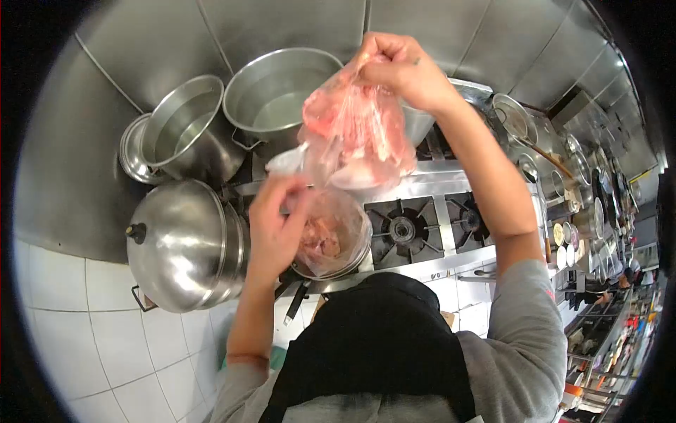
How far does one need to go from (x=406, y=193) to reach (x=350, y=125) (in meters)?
0.67

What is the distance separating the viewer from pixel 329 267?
636 mm

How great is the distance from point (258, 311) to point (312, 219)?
382 millimetres

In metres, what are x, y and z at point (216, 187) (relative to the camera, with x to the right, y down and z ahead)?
(-0.466, -0.132, 0.695)

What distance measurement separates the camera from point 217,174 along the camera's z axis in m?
0.68

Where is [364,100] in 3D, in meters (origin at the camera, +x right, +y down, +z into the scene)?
(0.027, -0.147, 0.228)

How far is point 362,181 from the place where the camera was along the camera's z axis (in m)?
0.31

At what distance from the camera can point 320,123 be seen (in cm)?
25.8

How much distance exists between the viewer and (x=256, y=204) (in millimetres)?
268

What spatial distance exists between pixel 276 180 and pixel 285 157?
5.3 cm

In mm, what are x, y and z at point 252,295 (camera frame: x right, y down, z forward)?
(-132, 106, 286)

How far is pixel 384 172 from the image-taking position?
11.65 inches

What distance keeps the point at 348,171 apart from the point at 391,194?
0.58 meters

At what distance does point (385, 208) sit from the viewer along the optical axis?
0.85 meters

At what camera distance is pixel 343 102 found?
0.760 ft

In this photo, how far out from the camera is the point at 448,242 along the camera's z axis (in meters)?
0.82
